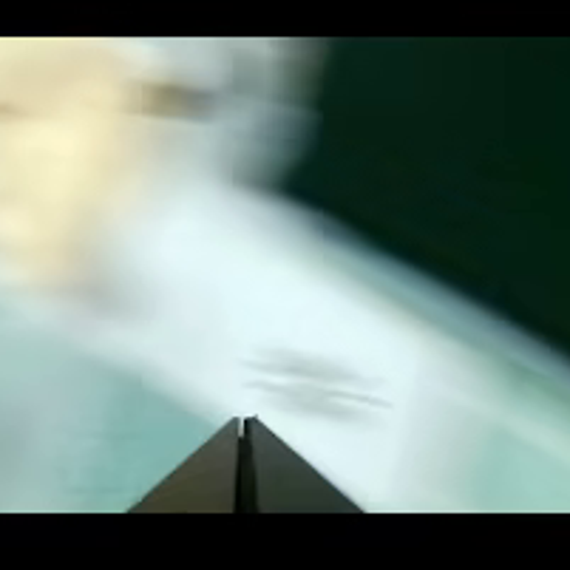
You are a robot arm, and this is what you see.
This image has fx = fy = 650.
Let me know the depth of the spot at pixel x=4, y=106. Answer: 394 millimetres.
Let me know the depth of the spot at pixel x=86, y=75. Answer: 389 millimetres.
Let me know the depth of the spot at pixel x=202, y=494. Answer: 136 millimetres.
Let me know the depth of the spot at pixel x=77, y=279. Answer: 373 millimetres.
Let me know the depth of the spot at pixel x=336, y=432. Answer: 337 millimetres.
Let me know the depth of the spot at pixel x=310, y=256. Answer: 353 millimetres.
